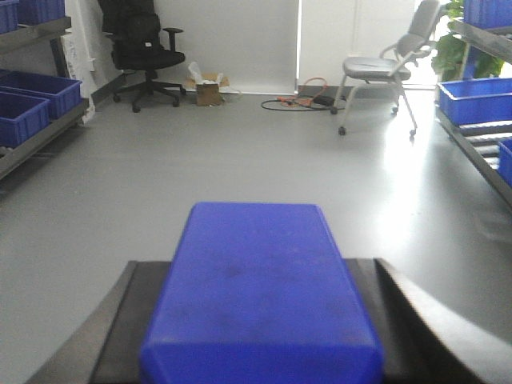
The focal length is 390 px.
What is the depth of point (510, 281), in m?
1.478
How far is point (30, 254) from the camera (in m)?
1.684
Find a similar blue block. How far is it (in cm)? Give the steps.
Location: (259, 288)
Edges: (162, 293), (357, 293)
Span in the image = 357 - 162 = 195 px
Real span ~ 4.0 cm
Depth = focal length * real span / span in the image = 390 * 4.0 / 195 = 8.0 cm
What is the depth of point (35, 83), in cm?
254.5
